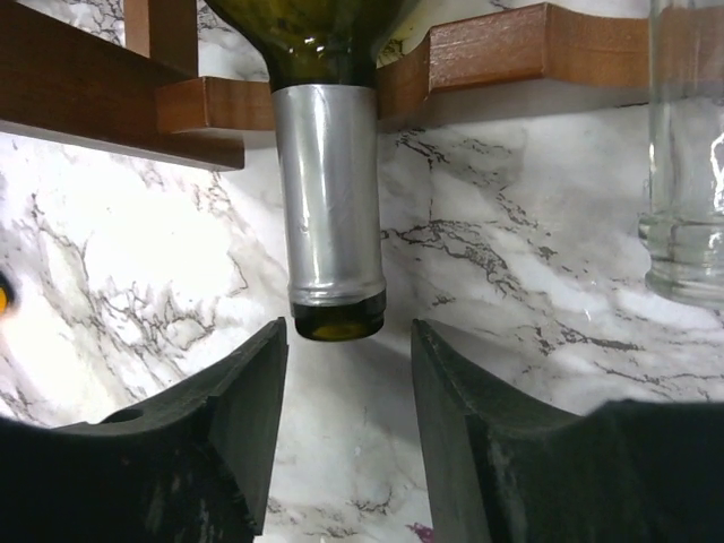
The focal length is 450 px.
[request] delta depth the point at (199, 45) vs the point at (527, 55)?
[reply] Around 9.1cm
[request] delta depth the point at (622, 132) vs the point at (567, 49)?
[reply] Around 2.7cm
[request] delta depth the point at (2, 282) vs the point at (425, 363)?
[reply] Around 15.3cm
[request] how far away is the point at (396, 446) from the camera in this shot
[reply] Around 16.1cm
